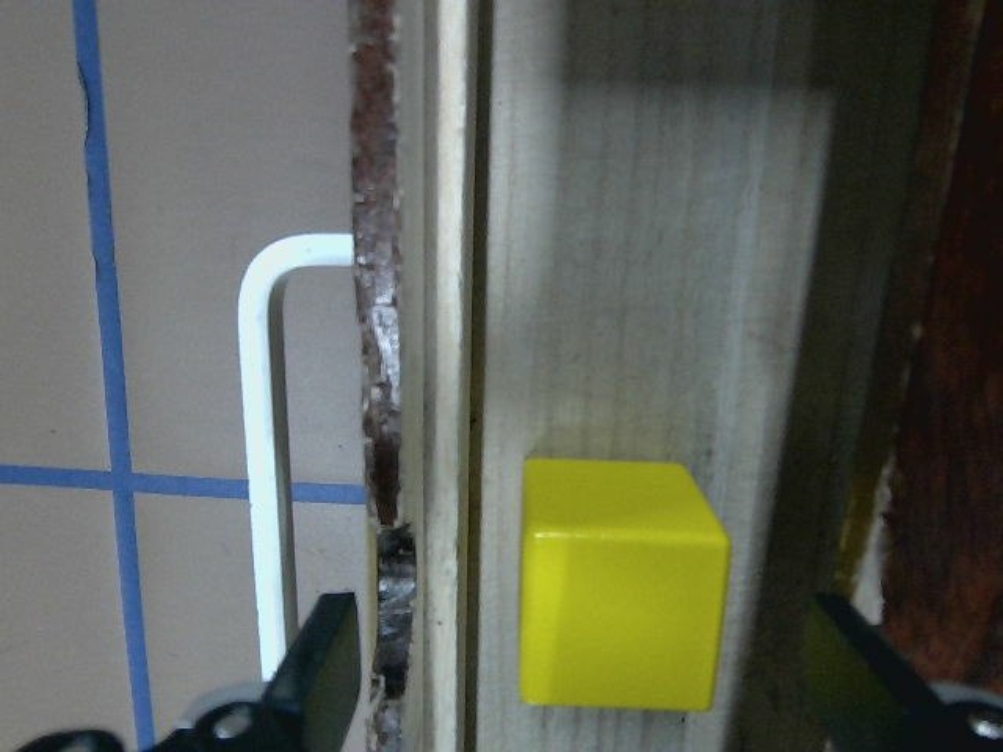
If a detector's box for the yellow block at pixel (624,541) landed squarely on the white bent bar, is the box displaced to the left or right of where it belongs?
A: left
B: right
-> A
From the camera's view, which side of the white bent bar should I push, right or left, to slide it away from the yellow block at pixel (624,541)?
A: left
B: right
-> B
